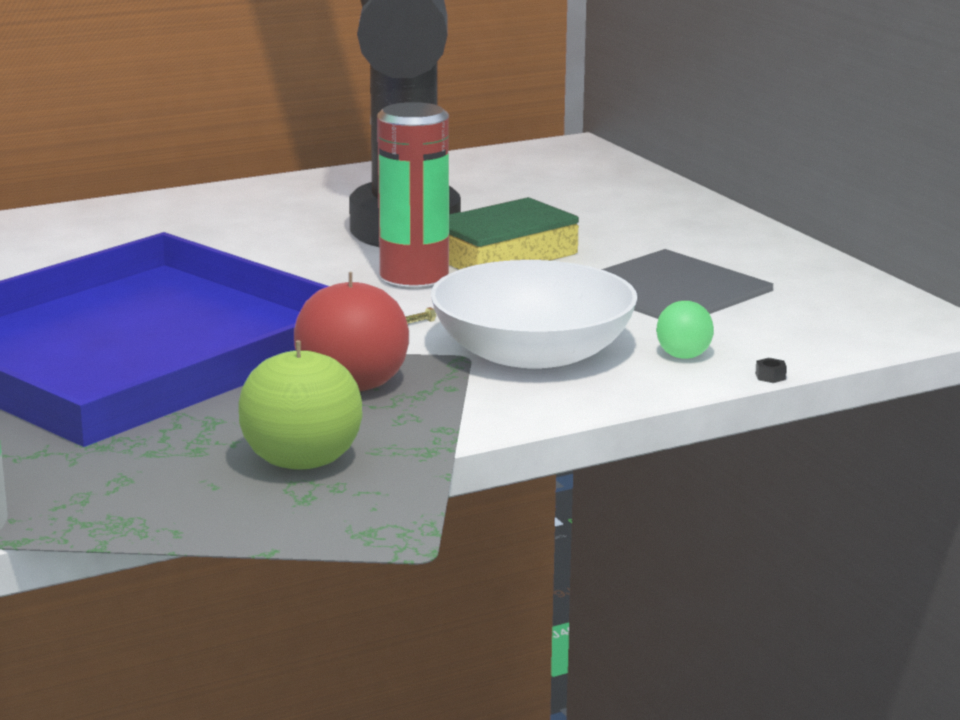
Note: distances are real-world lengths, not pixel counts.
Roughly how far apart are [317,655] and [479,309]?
784mm

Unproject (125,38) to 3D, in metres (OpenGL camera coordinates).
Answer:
(-0.319, 0.289, -1.672)

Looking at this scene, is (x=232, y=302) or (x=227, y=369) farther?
(x=232, y=302)

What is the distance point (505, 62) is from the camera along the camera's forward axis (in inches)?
73.19

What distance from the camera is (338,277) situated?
1436mm

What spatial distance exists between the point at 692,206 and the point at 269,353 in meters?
0.51

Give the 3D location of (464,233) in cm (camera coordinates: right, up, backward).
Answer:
(-1.2, 9.8, -143.6)

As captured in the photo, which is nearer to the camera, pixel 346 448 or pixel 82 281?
pixel 346 448

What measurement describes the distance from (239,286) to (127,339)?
0.12 m

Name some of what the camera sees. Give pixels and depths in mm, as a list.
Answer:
- bowl (533,308): 1337 mm
- can (413,194): 1379 mm

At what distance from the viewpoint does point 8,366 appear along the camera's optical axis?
4.121 ft

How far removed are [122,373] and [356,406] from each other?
0.22 meters

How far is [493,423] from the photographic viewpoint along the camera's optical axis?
1.18 meters

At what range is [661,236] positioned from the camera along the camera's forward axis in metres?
1.53

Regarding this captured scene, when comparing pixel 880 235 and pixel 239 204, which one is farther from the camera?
pixel 239 204

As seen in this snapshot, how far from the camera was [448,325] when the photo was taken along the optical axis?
1249mm

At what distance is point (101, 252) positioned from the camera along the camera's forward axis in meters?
1.40

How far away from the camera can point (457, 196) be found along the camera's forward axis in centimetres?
152.1
